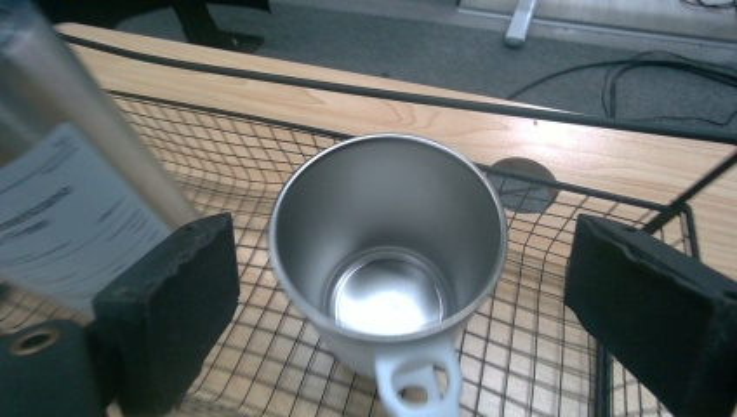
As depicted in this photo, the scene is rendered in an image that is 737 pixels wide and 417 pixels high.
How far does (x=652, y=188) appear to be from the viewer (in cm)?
25.9

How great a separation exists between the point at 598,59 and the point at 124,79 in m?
1.489

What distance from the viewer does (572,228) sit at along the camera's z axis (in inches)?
9.54

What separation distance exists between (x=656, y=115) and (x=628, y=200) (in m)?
1.310

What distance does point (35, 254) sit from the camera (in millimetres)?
147

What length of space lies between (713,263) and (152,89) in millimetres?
463

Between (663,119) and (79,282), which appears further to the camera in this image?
(663,119)

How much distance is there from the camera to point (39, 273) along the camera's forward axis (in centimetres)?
15.5

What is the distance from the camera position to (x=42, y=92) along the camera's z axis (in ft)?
0.412

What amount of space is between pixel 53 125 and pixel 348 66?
138.4 centimetres

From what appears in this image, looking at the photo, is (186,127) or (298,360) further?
(186,127)

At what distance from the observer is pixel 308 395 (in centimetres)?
20.1

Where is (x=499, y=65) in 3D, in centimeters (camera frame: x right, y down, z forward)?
(47.9, -52.1, 135.6)

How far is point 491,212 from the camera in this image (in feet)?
0.475

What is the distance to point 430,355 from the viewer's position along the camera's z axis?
0.401 ft

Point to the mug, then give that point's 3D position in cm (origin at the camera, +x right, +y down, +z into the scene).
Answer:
(388, 252), at (1.1, 2.3, 20.1)

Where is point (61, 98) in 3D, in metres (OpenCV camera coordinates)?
(-0.108, -0.039, 0.132)

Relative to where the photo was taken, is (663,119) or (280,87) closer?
(280,87)
